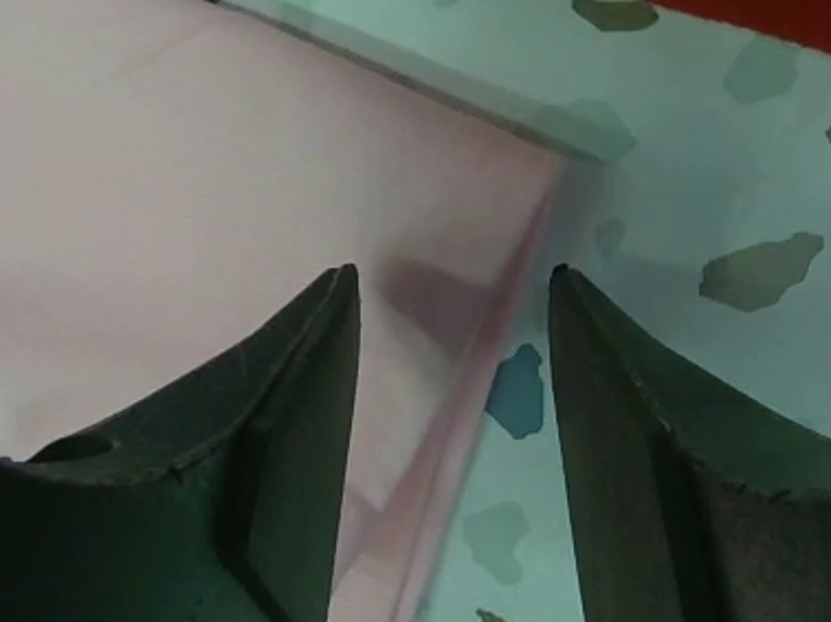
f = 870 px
How far should the end effector advance along its axis to be level with the pink cloth at (38,176)? Measure in inches. Just the number. 1.3
